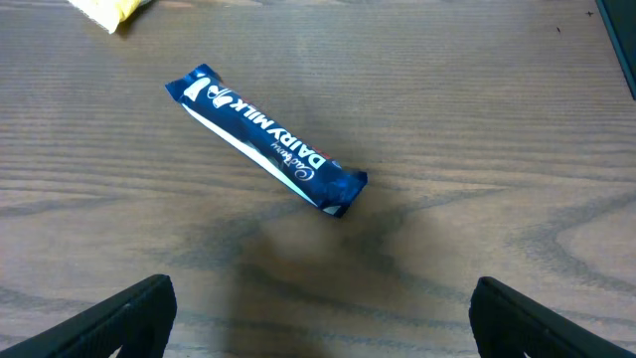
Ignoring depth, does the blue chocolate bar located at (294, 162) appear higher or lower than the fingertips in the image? higher
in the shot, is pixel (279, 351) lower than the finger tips yes
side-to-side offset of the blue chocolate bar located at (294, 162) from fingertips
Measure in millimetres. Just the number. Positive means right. -15
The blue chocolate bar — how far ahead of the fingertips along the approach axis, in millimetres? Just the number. 108
